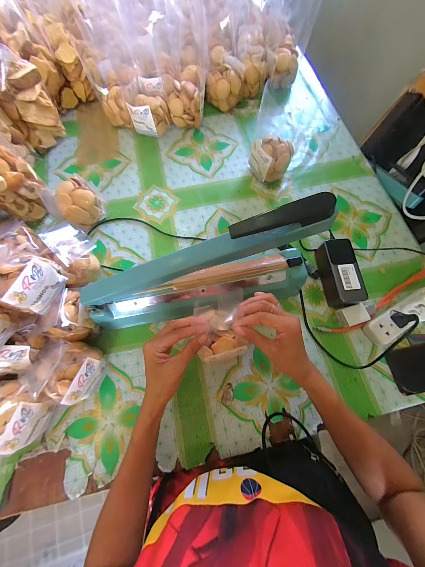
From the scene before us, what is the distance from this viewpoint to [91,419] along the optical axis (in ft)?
1.204

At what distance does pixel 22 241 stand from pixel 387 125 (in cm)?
86.9

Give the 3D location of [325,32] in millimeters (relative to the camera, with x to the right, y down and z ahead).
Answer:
(592, -1319, 1166)

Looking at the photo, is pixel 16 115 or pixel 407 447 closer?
pixel 16 115

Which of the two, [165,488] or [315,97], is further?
[315,97]

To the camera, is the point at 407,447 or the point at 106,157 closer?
the point at 106,157

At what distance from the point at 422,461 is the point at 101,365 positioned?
4.033ft

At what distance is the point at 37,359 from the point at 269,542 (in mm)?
384

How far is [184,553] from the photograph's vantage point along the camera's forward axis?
189 millimetres

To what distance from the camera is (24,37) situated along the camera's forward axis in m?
0.513

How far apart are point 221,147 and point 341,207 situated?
1.110 feet

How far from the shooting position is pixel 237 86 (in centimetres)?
56.7

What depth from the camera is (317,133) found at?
597 millimetres

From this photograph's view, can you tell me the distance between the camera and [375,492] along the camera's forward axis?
0.984ft

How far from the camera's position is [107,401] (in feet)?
1.242

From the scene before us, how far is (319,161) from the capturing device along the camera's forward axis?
570 mm

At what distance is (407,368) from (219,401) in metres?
0.346

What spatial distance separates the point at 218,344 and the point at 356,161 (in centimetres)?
59.1

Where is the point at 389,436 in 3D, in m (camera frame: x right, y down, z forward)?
(0.689, 0.602, 0.872)

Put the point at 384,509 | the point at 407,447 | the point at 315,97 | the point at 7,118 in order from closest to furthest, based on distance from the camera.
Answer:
the point at 384,509 < the point at 7,118 < the point at 315,97 < the point at 407,447

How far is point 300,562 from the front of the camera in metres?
0.178

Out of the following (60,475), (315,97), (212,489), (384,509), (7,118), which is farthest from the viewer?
(315,97)

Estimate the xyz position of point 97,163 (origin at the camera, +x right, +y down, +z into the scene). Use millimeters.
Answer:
(-299, -309, 549)
